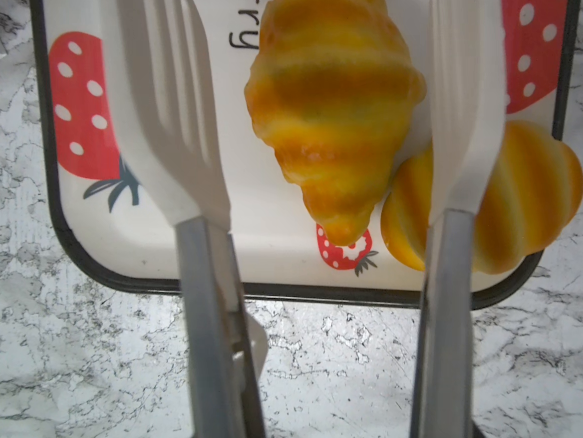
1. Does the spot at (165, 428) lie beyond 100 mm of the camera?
yes
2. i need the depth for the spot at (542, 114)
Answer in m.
0.152
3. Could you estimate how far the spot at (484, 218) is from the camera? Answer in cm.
12.2
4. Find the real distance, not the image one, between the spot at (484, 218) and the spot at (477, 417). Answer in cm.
14.3
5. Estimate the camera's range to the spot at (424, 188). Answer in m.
0.141
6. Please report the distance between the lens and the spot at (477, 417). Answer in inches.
7.7
